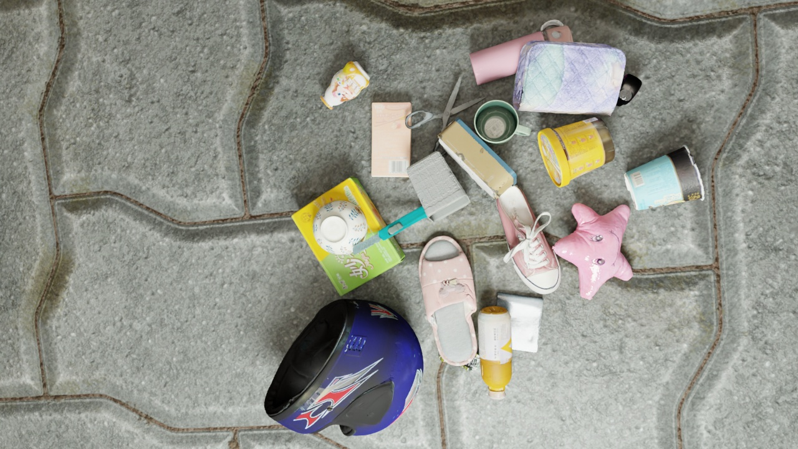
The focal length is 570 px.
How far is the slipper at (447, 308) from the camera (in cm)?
119.9
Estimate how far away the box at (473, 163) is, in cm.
113.8
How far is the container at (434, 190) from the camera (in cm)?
117.3
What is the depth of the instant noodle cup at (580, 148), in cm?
111.9
